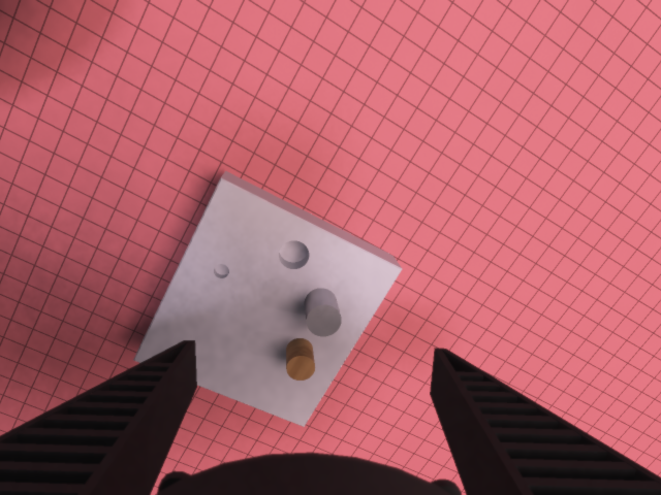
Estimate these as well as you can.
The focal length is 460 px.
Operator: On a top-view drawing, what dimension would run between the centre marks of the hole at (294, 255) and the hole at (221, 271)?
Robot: Roughly 27 mm.
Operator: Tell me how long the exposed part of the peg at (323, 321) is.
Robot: Roughly 15 mm.
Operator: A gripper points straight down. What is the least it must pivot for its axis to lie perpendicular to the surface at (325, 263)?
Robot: Roughly 0 deg.
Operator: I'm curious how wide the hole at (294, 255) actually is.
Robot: Roughly 11 mm.
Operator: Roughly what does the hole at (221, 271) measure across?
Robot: Roughly 6 mm.
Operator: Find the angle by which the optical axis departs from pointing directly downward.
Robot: Roughly 19 deg.
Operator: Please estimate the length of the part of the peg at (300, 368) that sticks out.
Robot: Roughly 13 mm.
